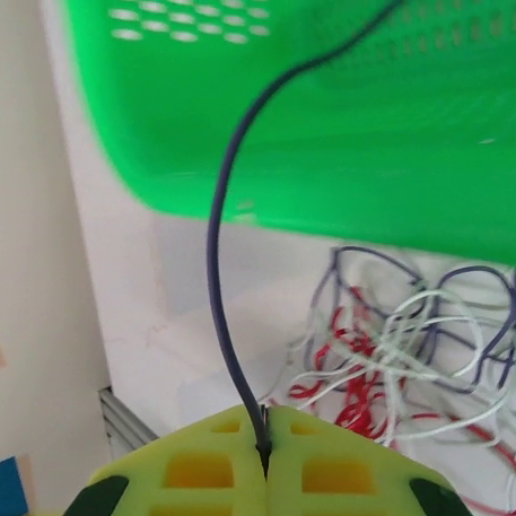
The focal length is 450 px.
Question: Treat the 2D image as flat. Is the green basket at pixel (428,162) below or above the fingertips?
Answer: Above.

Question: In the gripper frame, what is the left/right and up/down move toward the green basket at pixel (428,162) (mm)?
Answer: Right by 27 millimeters; up by 54 millimeters.

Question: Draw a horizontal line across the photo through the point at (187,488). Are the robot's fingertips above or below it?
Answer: Above.

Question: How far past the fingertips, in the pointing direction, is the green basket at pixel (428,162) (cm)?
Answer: Around 0.9 centimeters.

